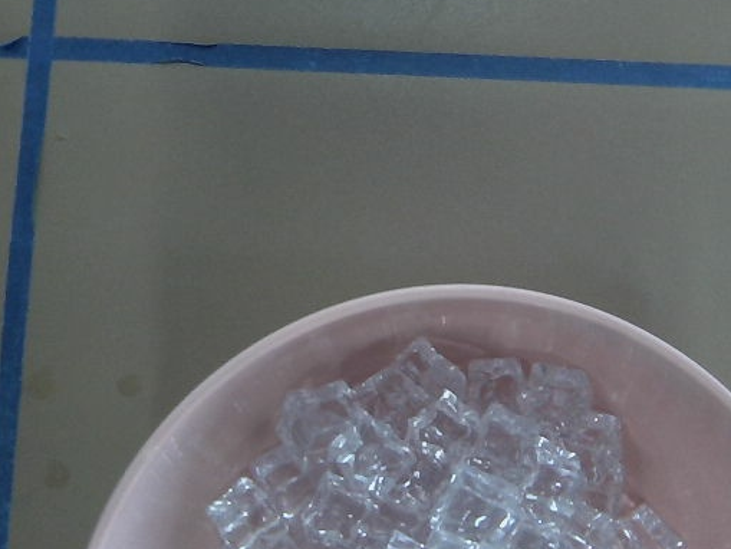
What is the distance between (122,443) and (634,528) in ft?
0.646

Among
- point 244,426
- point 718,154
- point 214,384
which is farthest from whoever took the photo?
point 718,154

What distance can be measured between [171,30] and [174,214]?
78 mm

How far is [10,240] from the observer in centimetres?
27.8

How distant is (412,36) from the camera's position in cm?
27.5

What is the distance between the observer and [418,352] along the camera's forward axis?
0.747ft

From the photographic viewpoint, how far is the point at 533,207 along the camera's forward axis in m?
0.272

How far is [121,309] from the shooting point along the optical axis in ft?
0.903

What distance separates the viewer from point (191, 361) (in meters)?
0.274

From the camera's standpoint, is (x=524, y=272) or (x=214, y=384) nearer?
(x=214, y=384)

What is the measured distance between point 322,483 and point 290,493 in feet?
0.039

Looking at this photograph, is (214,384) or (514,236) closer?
(214,384)

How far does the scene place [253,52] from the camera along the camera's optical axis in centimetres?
27.7

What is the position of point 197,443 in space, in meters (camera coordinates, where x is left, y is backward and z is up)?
(0.049, -0.198, -0.049)

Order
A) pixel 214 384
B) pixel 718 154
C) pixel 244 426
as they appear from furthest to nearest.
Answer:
pixel 718 154, pixel 244 426, pixel 214 384

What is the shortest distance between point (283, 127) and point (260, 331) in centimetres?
8.5

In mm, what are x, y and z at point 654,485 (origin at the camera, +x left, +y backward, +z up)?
(-100, -228, -73)

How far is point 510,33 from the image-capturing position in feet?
0.898

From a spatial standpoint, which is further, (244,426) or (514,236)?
(514,236)

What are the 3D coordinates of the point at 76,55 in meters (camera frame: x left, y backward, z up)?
(0.120, -0.279, 0.092)

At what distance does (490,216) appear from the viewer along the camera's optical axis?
0.272 metres

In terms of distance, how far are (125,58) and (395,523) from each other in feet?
0.697

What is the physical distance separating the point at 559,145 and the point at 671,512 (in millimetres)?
144
